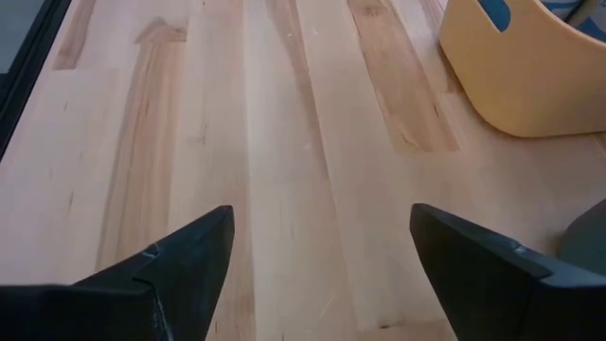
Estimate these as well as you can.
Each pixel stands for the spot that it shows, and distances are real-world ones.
Between point <84, 160> and point <512, 58>, the distance is 24.7 cm.
Point <583, 224> and point <409, 162> are 8.6 cm apart.
From the viewpoint of this photo, point <583, 224> is 14.6 cm away.
The depth at point <386, 219> is 16.7 cm.
From point <386, 219> to point <398, 22> it is 18.0 cm.
Seen from the camera, point <409, 162> lies at a depth of 18.6 cm.
Point <398, 22> appears at a camera distance of 25.8 cm.
Depth comparison of point <542, 144> and point <512, 58>: the farther is point <542, 144>.
